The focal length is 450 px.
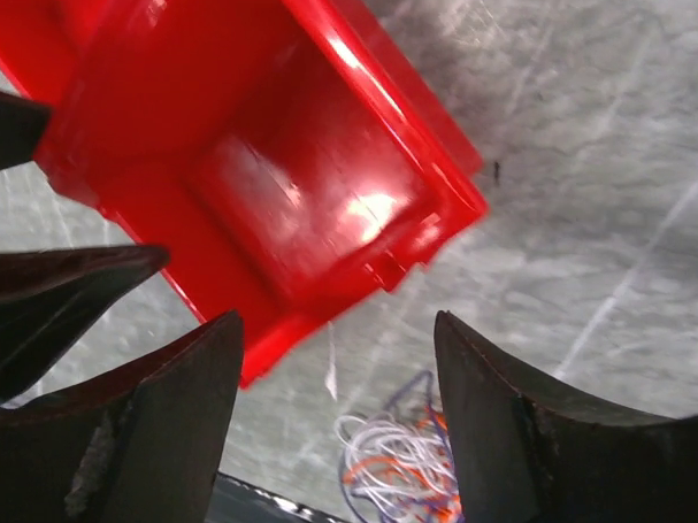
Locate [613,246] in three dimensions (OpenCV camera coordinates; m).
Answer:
(0.108, -0.006, 0.181)

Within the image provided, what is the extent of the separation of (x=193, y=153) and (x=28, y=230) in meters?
0.202

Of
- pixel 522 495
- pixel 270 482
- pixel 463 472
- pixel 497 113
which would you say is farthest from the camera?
pixel 270 482

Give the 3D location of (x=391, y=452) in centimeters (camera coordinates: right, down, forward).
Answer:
(2.4, 10.7, 25.0)

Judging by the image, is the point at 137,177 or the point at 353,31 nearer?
the point at 353,31

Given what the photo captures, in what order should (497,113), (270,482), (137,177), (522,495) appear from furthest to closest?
(270,482) > (137,177) > (497,113) > (522,495)

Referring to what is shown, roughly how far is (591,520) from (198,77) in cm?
19.6

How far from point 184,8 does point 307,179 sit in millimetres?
95

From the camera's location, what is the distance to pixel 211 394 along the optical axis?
11.4cm

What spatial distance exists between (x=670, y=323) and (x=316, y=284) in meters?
0.165

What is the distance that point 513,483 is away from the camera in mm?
73

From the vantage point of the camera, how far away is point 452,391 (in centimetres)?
12.0

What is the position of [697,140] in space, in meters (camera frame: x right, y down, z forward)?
(0.124, -0.043, 0.158)

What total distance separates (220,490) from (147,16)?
0.345 meters

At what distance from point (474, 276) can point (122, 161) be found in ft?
0.567

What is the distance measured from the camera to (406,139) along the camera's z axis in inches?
4.76

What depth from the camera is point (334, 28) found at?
0.119 meters

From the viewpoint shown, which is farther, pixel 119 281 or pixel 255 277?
pixel 255 277

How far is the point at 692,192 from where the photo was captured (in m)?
0.163

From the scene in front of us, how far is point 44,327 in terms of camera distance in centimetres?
16.5

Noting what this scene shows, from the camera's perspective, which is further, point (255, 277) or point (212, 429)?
point (255, 277)

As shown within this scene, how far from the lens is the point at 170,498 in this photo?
91 millimetres

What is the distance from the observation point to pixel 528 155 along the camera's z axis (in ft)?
0.600
